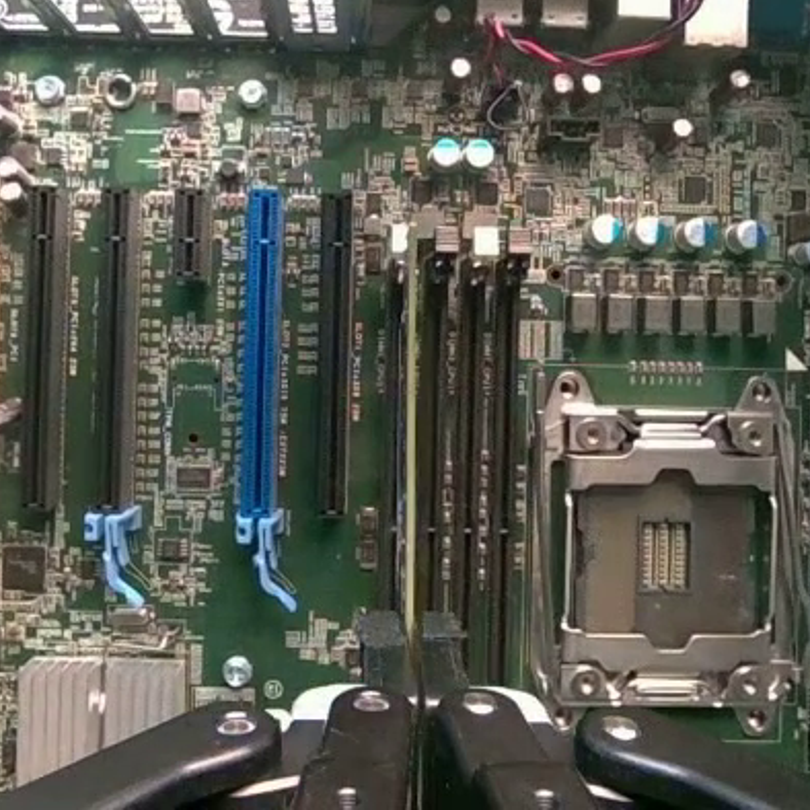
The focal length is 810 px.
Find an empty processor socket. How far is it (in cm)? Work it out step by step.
Location: (669, 543)
Edges: (664, 410), (664, 704)
Span in pixels = 704 - 410 = 294 px
Physical span ≈ 8.3 cm
Distance = focal length · physical span / span in pixels = 810 · 8.3 / 294 = 22.9 cm
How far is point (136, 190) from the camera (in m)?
0.23
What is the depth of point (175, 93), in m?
0.23
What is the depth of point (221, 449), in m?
0.23
